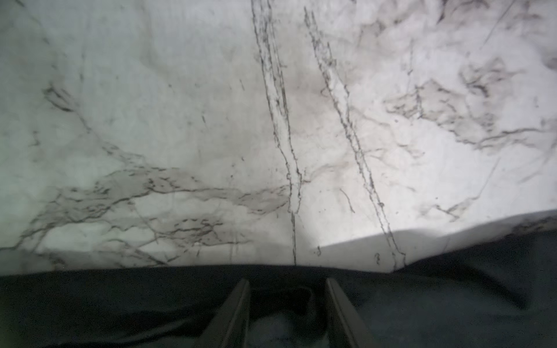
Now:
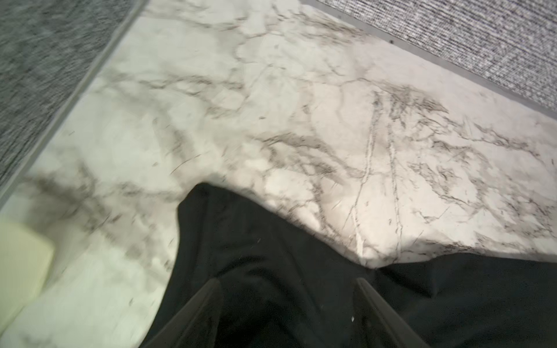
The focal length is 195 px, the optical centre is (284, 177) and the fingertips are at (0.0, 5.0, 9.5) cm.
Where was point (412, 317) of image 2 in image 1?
out of view
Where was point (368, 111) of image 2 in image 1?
[234, 4]
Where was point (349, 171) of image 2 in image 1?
[253, 202]
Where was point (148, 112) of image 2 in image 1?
out of view
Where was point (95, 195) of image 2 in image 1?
out of view
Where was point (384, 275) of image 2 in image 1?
out of view
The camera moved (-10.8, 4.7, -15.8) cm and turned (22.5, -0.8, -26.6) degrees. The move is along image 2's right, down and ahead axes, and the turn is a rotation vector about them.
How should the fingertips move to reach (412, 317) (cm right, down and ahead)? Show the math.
Same point in image 1: out of view, so can't triangulate
Estimated depth ~ 21.0 cm
Right of the camera ~ 13.9 cm
Down from the camera ~ 14.2 cm
From the fingertips = (right, down, depth) - fingertips = (13.9, 14.2, 21.0) - (0.0, 5.0, 9.5) = (13.9, 9.2, 11.5) cm
Would closing now pinch that exact spot? no
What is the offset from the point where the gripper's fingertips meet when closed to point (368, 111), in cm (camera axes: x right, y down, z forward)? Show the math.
Same point in image 1: (234, 4)
Lens distortion: small
With the camera's turn undone = (234, 4) rotated by (-22.5, 0.8, 26.6) degrees = (297, 106)
Parallax in x = 297 - 368 = -71 px
Pixels from centre = 297 - 284 = 13 px
Depth = (focal length * move right - pixels from centre * move ahead) / parallax = (195 * (-10.8) - 13 * (-15.8)) / (-71) = (-2106 - (-205.4)) / (-71) = -1900.6 / (-71) = 26.8 cm
Right of the camera ~ 11.6 cm
Down from the camera ~ -8.5 cm
From the fingertips = (right, down, depth) - fingertips = (11.6, -8.5, 26.8) - (0.0, 5.0, 9.5) = (11.6, -13.5, 17.3) cm
Would closing now pinch that exact spot? no
